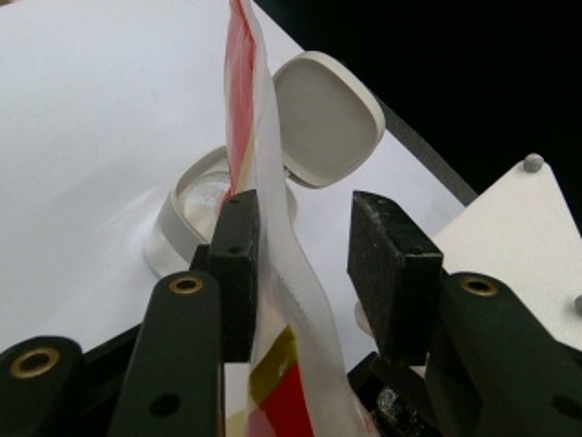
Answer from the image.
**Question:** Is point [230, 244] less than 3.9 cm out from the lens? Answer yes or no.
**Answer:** No.

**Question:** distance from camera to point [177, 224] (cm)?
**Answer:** Roughly 22.7 cm.

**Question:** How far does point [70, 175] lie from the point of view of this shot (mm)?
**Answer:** Roughly 300 mm.

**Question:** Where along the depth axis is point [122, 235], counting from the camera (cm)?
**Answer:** Roughly 30.2 cm.

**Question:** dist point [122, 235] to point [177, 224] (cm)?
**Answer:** Roughly 10.0 cm.

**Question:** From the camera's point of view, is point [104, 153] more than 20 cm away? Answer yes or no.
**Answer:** Yes.

